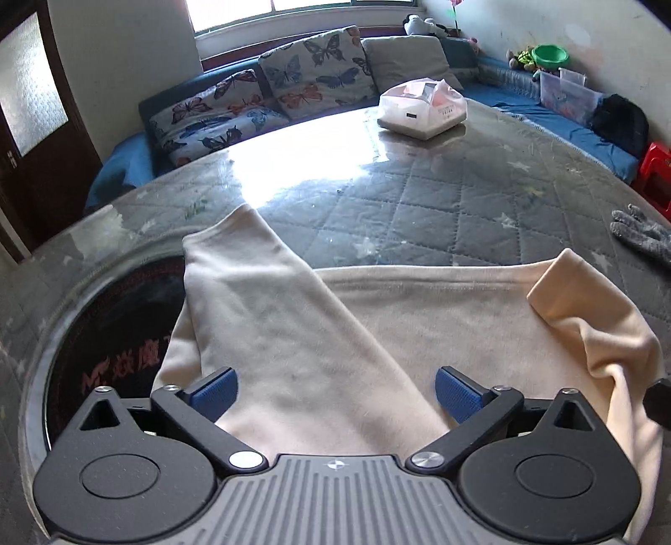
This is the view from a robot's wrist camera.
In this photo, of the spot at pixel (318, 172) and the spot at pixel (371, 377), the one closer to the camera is the spot at pixel (371, 377).
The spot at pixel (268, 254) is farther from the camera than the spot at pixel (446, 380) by 4.4 inches.
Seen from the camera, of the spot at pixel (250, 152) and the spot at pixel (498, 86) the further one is the spot at pixel (498, 86).
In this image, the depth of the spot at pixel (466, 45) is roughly 62.2 inches.
